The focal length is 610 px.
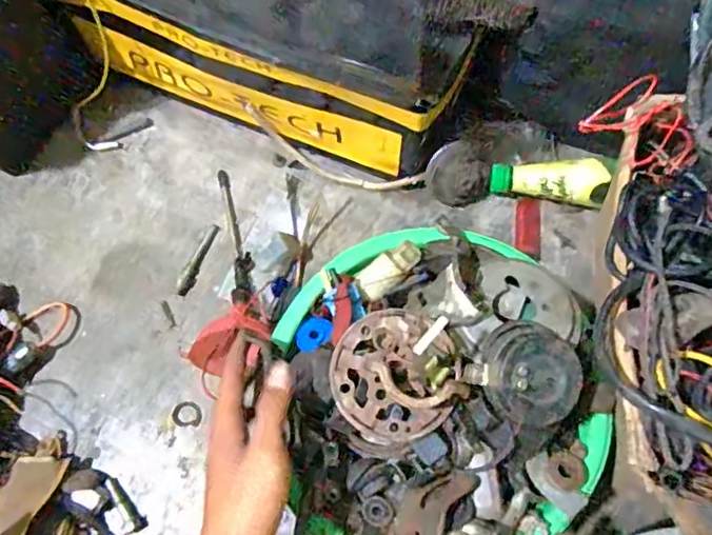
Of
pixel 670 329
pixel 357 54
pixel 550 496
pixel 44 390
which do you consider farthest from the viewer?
pixel 44 390

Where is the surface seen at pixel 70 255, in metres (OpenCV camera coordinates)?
(-0.301, -0.013, 0.640)

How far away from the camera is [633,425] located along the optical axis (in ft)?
1.253

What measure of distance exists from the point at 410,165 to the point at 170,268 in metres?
0.273

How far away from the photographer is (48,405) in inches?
23.03

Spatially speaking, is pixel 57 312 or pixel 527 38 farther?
pixel 57 312

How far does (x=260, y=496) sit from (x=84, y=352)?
32.2 cm

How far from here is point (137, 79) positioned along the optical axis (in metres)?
0.687

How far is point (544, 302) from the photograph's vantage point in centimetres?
46.6

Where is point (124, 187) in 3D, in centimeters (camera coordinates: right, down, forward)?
(-25.3, -8.7, 66.4)

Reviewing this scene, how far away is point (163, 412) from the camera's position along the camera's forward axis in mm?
591

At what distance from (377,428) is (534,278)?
0.574 ft

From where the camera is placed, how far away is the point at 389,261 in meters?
0.511

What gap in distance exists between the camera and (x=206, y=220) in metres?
0.652

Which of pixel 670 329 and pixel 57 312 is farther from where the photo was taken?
pixel 57 312

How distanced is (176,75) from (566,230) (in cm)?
44.8

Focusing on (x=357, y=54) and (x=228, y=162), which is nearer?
(x=357, y=54)

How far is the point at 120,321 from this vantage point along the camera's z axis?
2.025 feet

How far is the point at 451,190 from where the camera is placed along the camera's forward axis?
62.7 cm

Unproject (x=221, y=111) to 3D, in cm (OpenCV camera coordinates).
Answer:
(-15.0, -17.5, 67.9)

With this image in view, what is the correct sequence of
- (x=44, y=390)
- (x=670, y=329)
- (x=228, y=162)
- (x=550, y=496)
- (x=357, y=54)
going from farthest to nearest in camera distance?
(x=228, y=162) → (x=44, y=390) → (x=357, y=54) → (x=550, y=496) → (x=670, y=329)

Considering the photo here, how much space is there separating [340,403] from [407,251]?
13.7cm

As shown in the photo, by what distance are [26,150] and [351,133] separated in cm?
35.9
